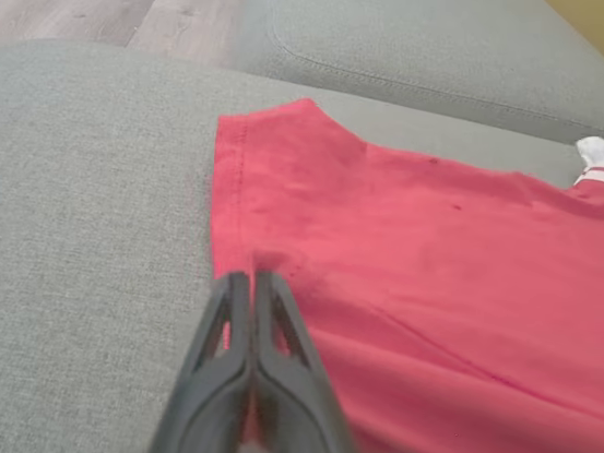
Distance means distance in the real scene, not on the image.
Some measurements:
- How far is the spot at (44, 9) located from the spot at (77, 431)?
- About 140.3 centimetres.
- Of the spot at (77, 431) and the spot at (44, 9), which is a longer way from the camera?
- The spot at (44, 9).
- Give me the range from the camera to the spot at (140, 167).
- About 31.7 centimetres.
- Going by depth from the camera, is the spot at (543, 233) the nearer one relative to the spot at (27, 344)? Reply YES or NO.
- NO.
- Next, the distance between the spot at (522, 260) and the spot at (414, 224).
- About 6.4 centimetres.
- Please determine how far apart the spot at (27, 344) and the spot at (140, 167) are.
- About 13.6 centimetres.
